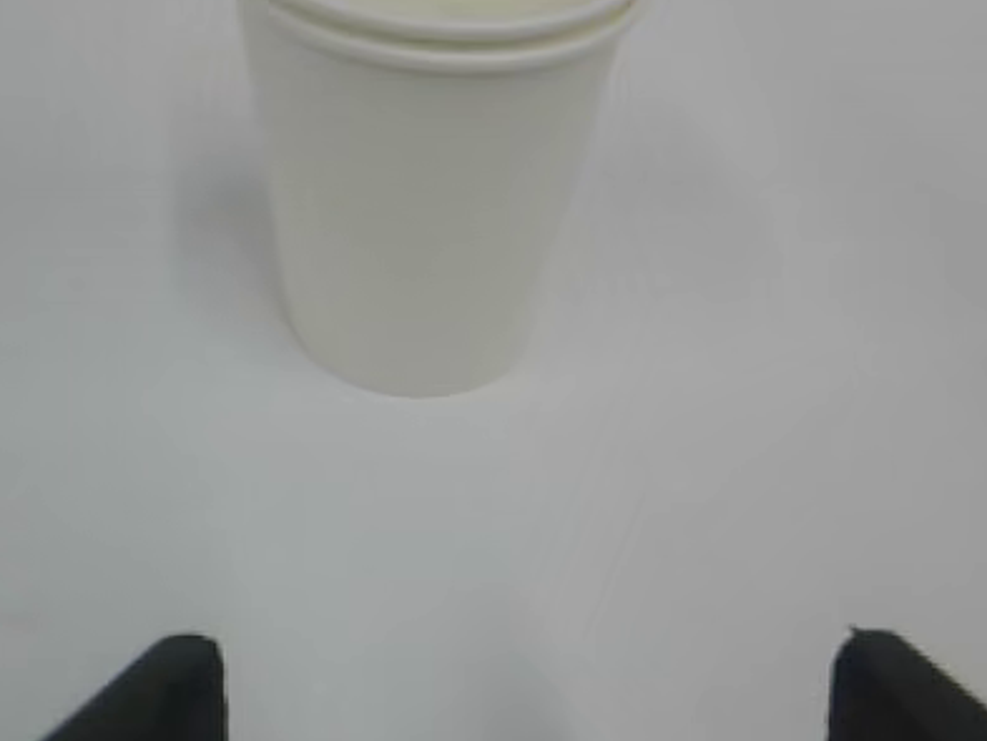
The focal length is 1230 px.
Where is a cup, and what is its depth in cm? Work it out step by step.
Pixel: (430, 116)
Opposite edges: (245, 49), (580, 163)
Apparent size = √((580 - 245)² + (163 - 49)²) = 354 px
True size ≈ 6.1 cm
Distance from the camera = focal length × true size / apparent size = 1230 × 6.1 / 354 = 21.2 cm
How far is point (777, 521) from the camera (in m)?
0.235
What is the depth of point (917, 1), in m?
0.394
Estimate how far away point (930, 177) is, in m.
0.324
